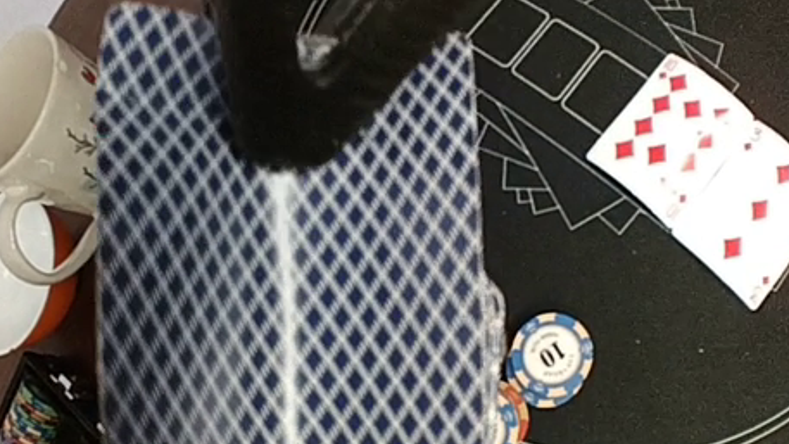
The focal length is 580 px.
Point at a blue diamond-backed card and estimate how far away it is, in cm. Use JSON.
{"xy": [297, 360], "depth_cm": 7.2}
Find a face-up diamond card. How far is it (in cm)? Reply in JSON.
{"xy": [681, 126], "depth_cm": 26.0}
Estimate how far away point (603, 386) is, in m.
0.258
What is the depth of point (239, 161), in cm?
7.4
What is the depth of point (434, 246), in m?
0.076
